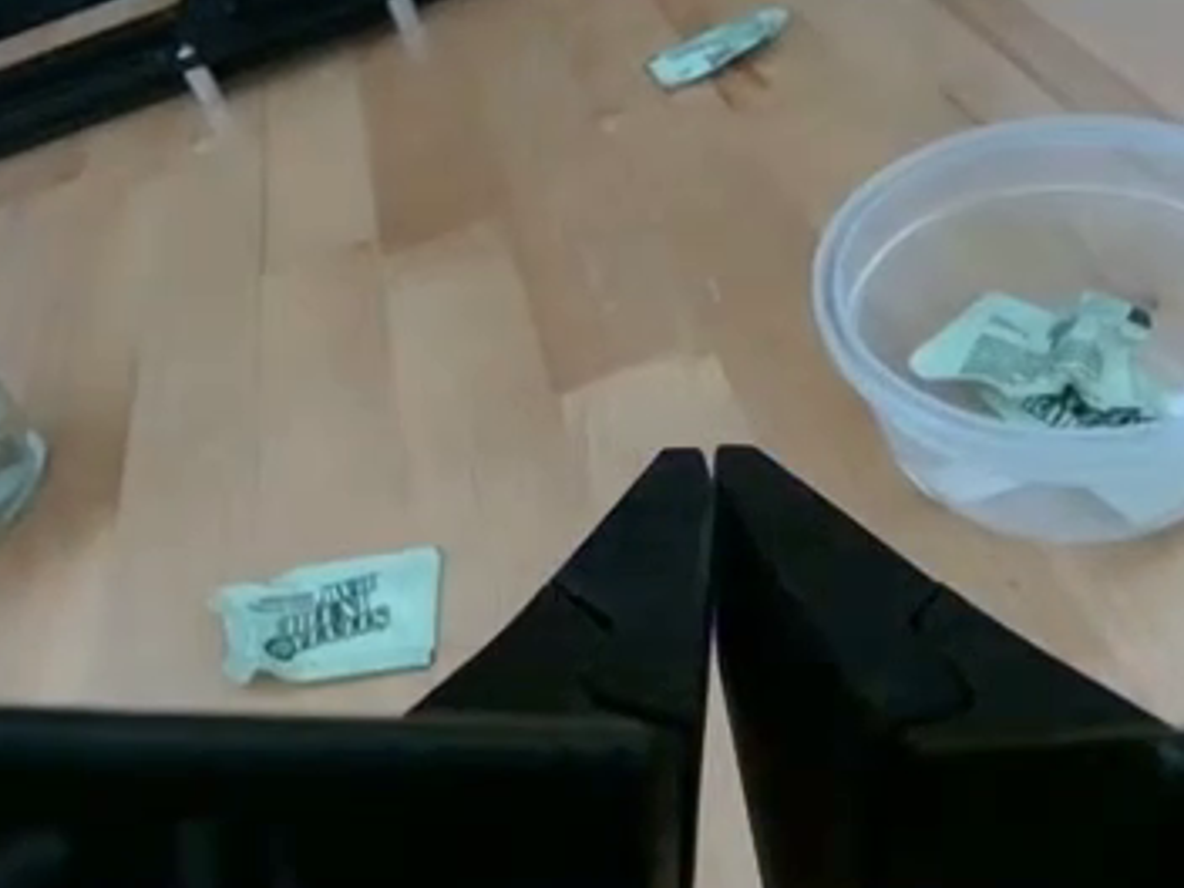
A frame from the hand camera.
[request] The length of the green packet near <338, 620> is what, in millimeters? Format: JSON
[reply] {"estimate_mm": 55}
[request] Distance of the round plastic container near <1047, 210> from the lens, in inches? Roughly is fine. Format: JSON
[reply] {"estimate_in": 11}
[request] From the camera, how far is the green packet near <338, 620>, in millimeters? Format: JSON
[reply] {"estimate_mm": 278}
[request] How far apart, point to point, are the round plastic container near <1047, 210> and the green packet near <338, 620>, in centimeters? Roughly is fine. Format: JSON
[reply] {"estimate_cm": 21}
